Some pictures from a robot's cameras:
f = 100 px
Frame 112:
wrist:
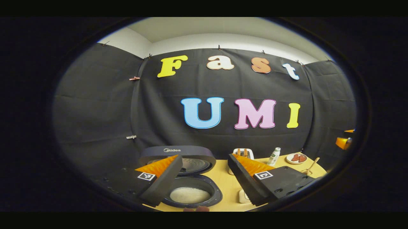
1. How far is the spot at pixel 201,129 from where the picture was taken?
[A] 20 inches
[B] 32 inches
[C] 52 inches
[B] 32 inches
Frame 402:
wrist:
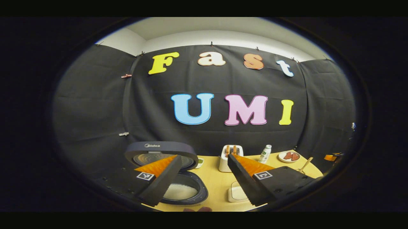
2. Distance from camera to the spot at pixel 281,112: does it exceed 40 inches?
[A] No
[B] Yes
[A] No
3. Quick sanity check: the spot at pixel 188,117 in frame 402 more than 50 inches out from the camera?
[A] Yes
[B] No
[B] No
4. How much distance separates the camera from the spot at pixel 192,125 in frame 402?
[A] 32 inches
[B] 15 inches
[A] 32 inches
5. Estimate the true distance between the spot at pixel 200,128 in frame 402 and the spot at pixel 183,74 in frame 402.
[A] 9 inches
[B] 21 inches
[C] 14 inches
[B] 21 inches
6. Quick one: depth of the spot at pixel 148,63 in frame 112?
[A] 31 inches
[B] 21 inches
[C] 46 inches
[A] 31 inches
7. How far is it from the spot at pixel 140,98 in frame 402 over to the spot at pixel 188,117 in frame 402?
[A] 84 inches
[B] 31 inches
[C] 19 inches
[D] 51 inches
[C] 19 inches
